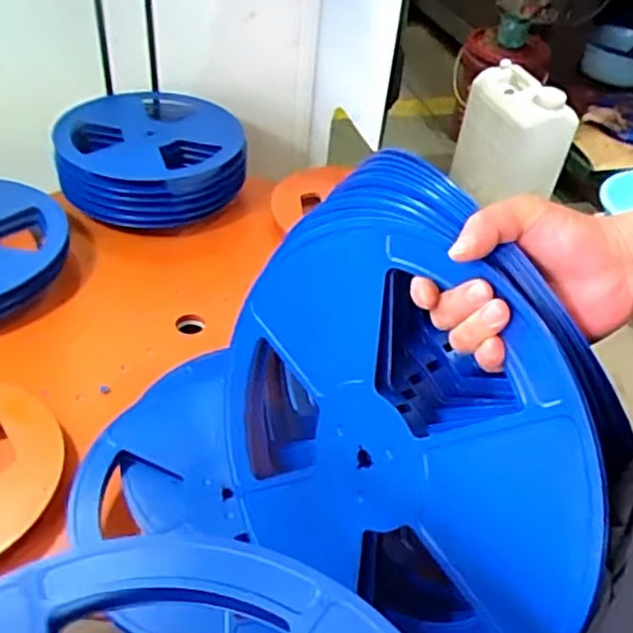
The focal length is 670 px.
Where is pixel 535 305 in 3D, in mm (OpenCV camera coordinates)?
(124, -6, 376)

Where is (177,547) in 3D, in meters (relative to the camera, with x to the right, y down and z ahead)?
(-0.074, 0.124, 0.358)

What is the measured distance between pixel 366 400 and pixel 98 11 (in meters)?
1.062

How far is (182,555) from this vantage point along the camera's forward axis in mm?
356

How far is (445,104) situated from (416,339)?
7.110 feet

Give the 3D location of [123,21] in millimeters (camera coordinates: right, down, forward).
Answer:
(-357, -546, 1232)

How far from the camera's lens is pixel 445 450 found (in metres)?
0.411

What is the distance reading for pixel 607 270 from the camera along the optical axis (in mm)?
371

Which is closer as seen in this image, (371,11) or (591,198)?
(371,11)

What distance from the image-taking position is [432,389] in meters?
0.469

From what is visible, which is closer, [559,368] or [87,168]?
[559,368]

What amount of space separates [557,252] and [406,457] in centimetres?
16.0

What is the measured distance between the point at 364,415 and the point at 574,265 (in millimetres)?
170

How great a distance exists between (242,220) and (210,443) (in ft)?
1.693

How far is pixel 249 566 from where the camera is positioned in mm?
352

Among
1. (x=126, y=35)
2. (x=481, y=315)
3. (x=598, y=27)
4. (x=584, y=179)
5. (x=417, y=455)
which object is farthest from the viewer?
(x=598, y=27)

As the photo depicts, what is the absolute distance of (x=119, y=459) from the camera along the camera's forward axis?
2.452 ft

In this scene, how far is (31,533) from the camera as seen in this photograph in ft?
2.384

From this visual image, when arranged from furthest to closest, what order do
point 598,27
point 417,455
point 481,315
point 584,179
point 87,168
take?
point 598,27, point 584,179, point 87,168, point 417,455, point 481,315

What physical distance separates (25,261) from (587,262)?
0.824 metres

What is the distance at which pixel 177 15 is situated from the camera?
1.351 metres

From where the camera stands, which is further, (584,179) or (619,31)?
(619,31)

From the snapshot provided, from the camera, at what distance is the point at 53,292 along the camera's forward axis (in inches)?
39.76
